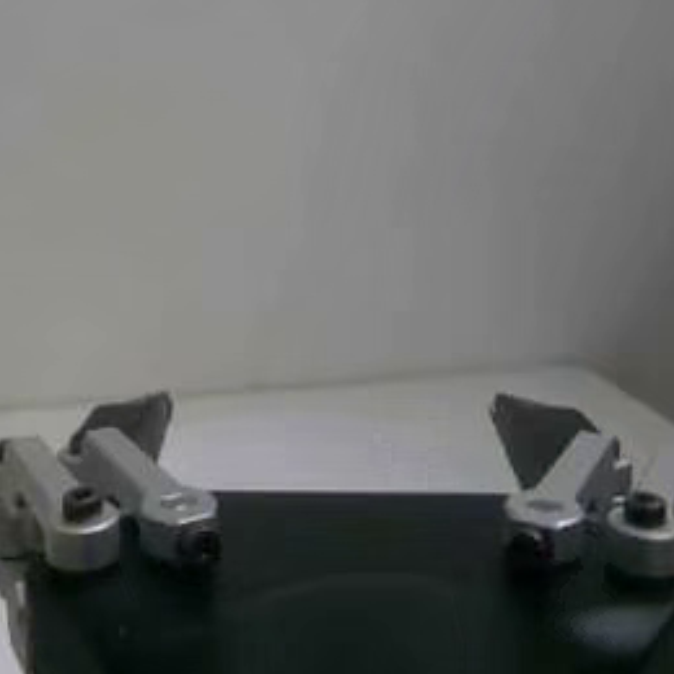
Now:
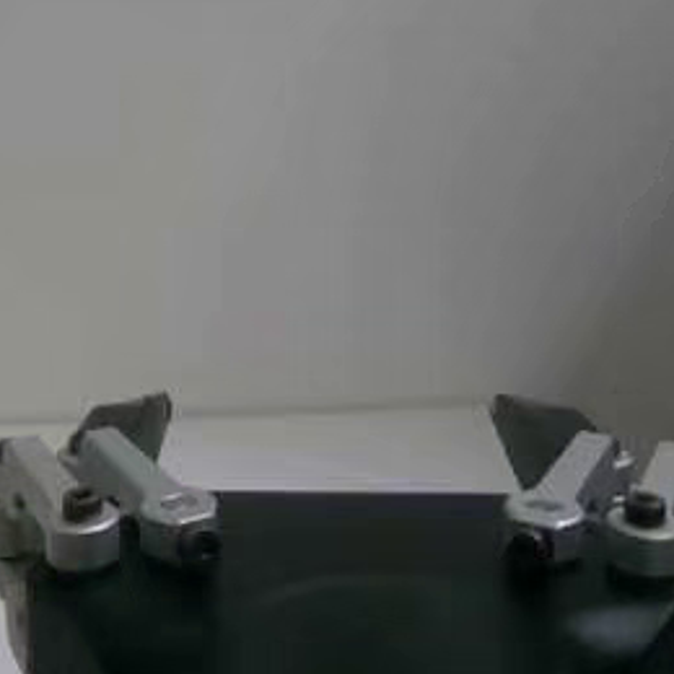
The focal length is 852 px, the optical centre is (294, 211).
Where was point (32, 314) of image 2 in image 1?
[95, 298]
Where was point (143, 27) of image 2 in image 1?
[187, 14]
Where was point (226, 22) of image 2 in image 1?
[267, 4]
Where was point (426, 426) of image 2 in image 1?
[482, 388]
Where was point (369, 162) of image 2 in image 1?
[413, 133]
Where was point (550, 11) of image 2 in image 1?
out of view
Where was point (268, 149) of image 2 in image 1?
[314, 126]
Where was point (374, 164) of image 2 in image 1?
[419, 135]
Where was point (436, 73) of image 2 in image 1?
[476, 43]
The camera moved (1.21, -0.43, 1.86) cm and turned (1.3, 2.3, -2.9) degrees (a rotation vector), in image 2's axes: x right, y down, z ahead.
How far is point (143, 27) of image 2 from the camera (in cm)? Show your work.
In image 1: (187, 14)
Lens distortion: small
Corrected for the turn = (187, 14) rotated by (-1.3, -2.3, 2.9) degrees = (162, 27)
Shift in x = 162 − 143 = 19 px
Pixels from centre = 162 − 294 = -132 px
Depth = (focal length × move right − pixels from centre × move ahead) ÷ shift = (852 × 1.21 − (-132) × 1.86) ÷ 19 = (1030.92 − (-245.52)) ÷ 19 = 1276.44 ÷ 19 = 67.2 cm
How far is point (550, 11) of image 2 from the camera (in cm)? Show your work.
In image 1: out of view, so can't triangulate
Estimated depth ≈ 71.0 cm
